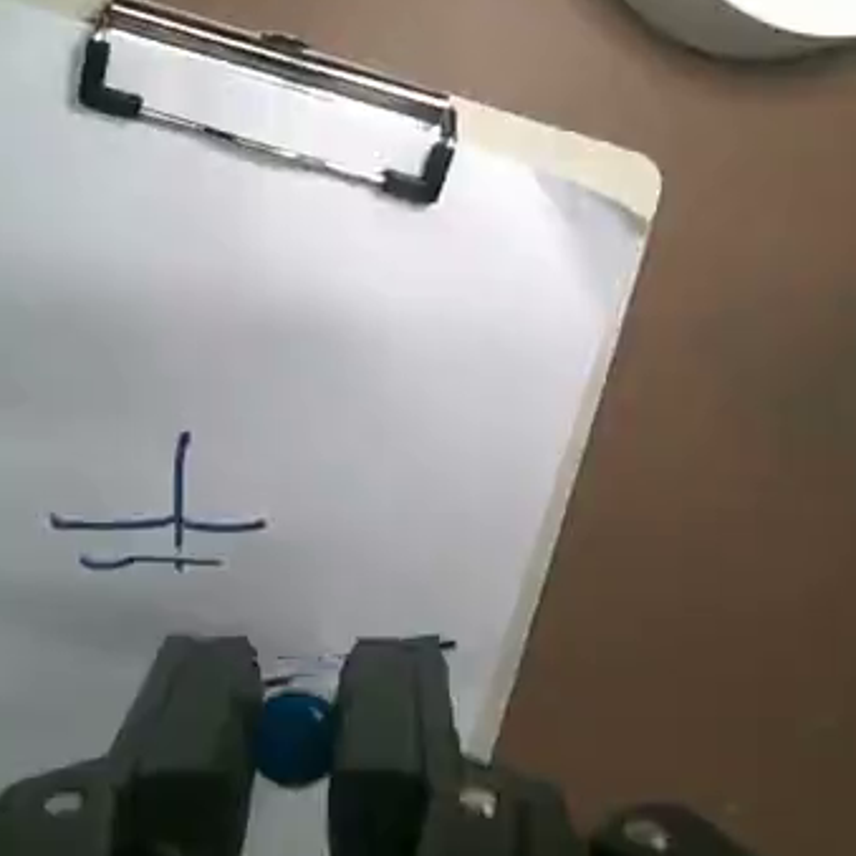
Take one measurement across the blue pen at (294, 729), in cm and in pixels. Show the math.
Actual size ≈ 1.3 cm
Edge pixels: (294, 690), (294, 786)
Apparent size = 786 − 690 = 96 px
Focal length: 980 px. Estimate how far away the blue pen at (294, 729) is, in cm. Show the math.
Distance = focal length × actual size / apparent size = 980 × 1.3 / 96 = 13.3 cm
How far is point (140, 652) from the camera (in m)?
0.27
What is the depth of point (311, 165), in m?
0.25
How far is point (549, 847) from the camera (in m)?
0.10
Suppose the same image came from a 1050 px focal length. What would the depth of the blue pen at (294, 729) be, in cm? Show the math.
Distance = focal length × actual size / apparent size = 1050 × 1.3 / 96 = 14.2 cm
